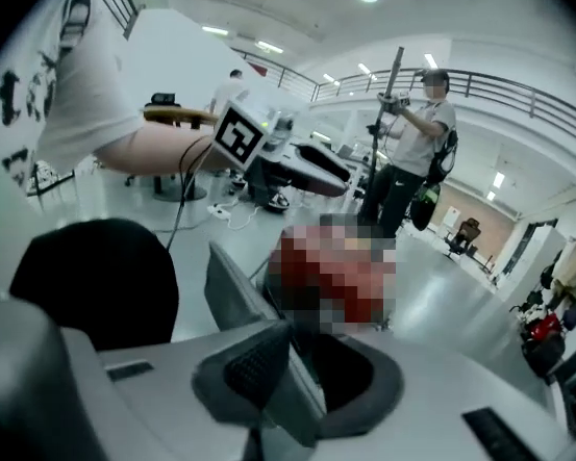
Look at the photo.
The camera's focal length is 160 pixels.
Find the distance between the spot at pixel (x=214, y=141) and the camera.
Around 18.5 centimetres.
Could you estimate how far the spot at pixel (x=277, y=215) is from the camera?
156.4 centimetres from the camera.
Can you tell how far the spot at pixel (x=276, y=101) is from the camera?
367.8 centimetres from the camera.
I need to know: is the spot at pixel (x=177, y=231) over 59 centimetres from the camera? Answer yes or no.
yes
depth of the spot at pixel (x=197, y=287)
Estimated at 62.3 centimetres.
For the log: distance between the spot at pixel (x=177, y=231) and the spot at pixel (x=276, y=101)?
Best guess: 449.3 centimetres.
